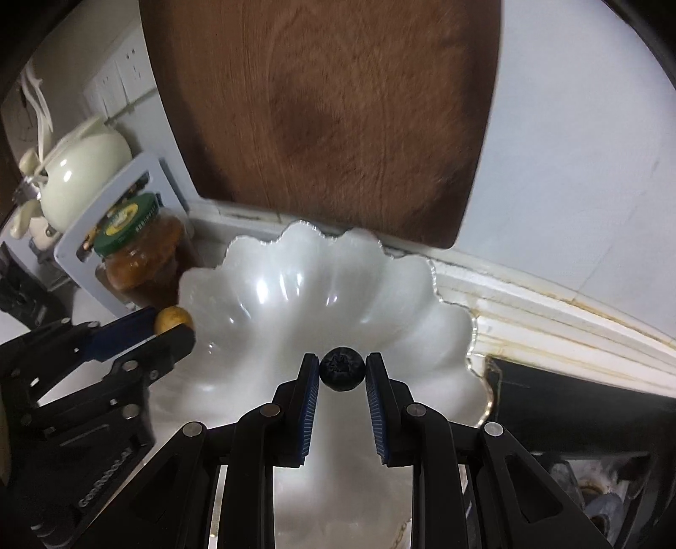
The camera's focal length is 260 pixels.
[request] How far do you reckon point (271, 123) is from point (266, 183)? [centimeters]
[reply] 5.9 cm
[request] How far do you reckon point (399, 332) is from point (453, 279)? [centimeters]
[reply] 7.5 cm
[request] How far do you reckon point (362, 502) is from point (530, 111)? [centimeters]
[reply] 29.0 cm
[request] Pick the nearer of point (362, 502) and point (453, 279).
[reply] point (362, 502)
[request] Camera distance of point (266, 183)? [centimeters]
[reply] 20.3 cm
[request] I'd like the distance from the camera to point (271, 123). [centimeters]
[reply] 15.2 cm
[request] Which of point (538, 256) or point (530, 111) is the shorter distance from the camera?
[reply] point (530, 111)
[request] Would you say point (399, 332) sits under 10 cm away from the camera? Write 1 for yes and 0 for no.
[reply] 0
